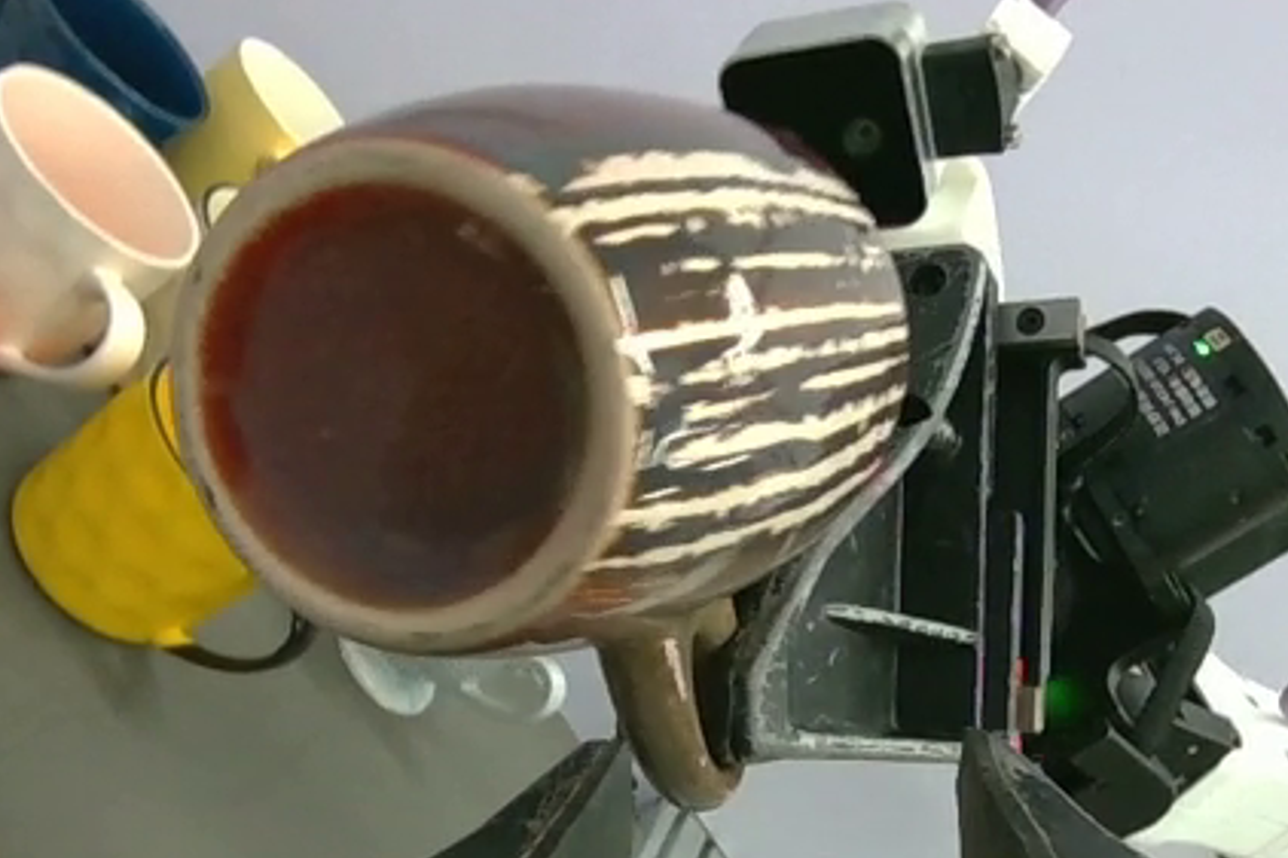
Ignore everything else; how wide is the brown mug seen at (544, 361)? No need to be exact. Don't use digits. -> Six centimetres
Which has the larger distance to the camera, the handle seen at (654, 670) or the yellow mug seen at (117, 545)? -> The yellow mug
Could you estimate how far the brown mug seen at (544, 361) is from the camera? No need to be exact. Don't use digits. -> Ten centimetres
